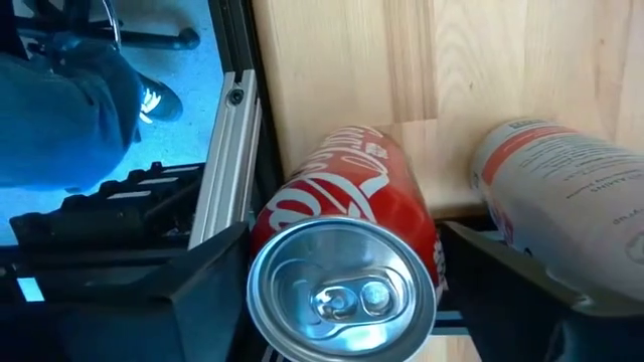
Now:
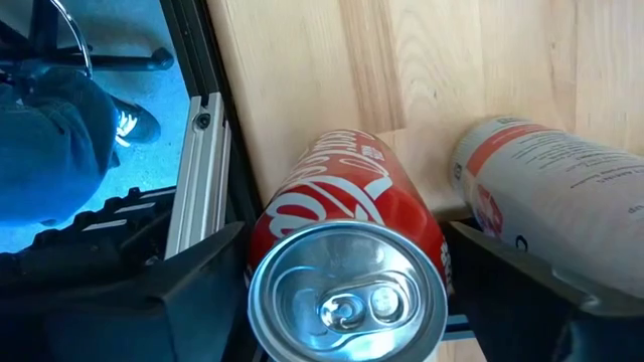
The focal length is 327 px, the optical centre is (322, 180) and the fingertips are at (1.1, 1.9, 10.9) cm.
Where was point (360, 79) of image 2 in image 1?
[396, 64]
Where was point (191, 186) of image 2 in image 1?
[221, 161]
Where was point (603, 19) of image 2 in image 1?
out of view
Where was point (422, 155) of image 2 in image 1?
[449, 148]
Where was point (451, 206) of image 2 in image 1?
[469, 203]
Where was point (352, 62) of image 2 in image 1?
[389, 46]
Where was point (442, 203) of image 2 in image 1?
[462, 199]
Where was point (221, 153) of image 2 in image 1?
[252, 130]
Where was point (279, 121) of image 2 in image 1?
[309, 102]
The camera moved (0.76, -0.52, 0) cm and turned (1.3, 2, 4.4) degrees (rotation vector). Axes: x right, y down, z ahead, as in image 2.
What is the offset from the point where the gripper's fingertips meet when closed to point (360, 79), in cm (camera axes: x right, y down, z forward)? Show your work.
Match in image 1: (396, 64)
Lens distortion: small
Without the rotation = (396, 64) rotated by (-1.3, -2, -4.4) degrees = (375, 68)
Parallax in x = 375 − 360 = 15 px
Pixels from centre = 375 − 322 = 53 px
Depth = (focal length × move right − pixels from centre × move ahead) ÷ parallax = (327 × 0.76 − 53 × 0) ÷ 15 = (248.52 − 0) ÷ 15 = 248.52 ÷ 15 = 16.6 cm
Right of the camera = (x − centre x) × depth ÷ focal length = (360 − 322) × 16.6 ÷ 327 = 1.9 cm
Down from the camera = (y − centre y) × depth ÷ focal length = (79 − 180) × 16.6 ÷ 327 = -5.1 cm
From the fingertips = (right, down, depth) − fingertips = (1.9, -5.1, 16.6) − (1.1, 1.9, 10.9) = (0.8, -7.0, 5.7) cm
Between the fingers? no
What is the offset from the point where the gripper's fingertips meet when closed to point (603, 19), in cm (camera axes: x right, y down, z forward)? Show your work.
Match in image 1: out of view, so can't triangulate
Depth by eye ≈ 15.2 cm
Right of the camera ≈ 13.2 cm
Down from the camera ≈ -7.6 cm
From the fingertips = (right, down, depth) − fingertips = (13.2, -7.6, 15.2) − (1.1, 1.9, 10.9) = (12.1, -9.5, 4.3) cm
Between the fingers? no
